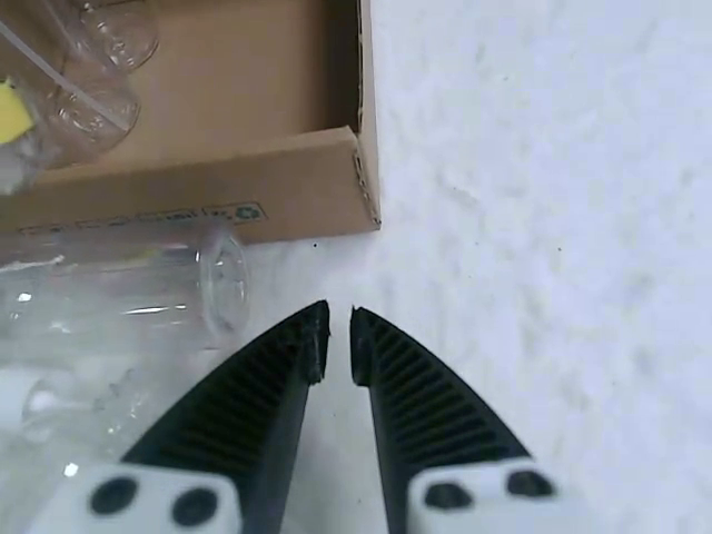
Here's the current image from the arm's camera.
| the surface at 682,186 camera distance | 17.2 centimetres |
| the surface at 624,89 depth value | 19.4 centimetres |
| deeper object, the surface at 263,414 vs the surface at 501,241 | the surface at 501,241 |
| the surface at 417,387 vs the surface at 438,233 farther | the surface at 438,233 |
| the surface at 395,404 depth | 10.4 centimetres |
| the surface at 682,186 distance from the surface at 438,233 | 8.4 centimetres |
